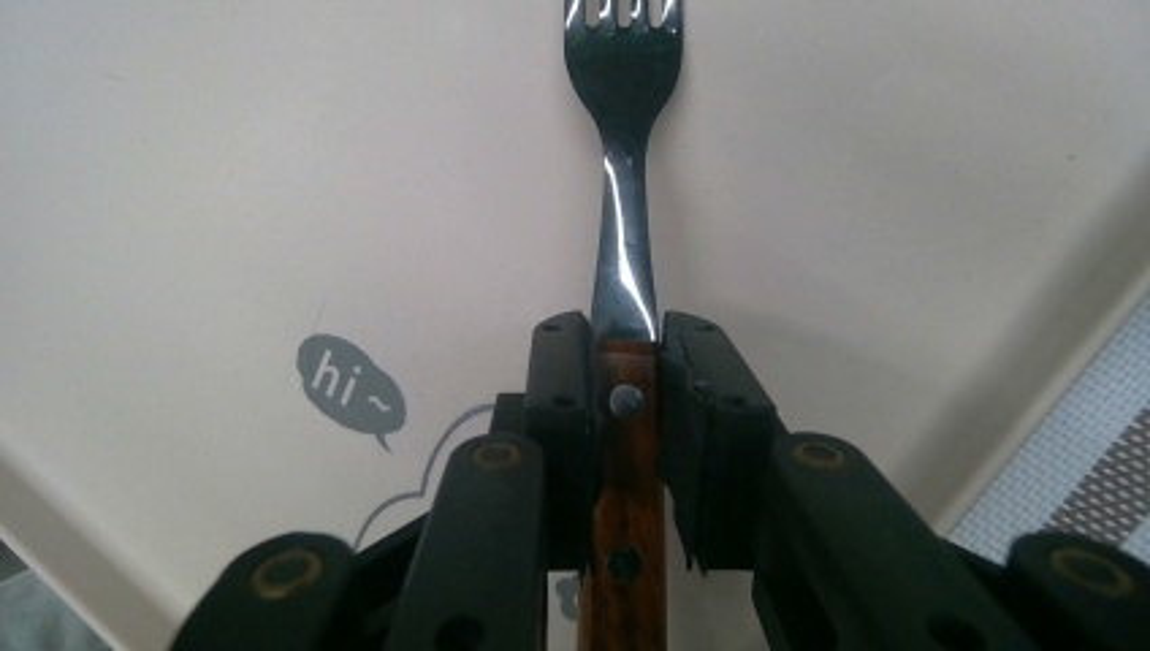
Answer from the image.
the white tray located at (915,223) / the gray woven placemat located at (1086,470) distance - 2.2 inches
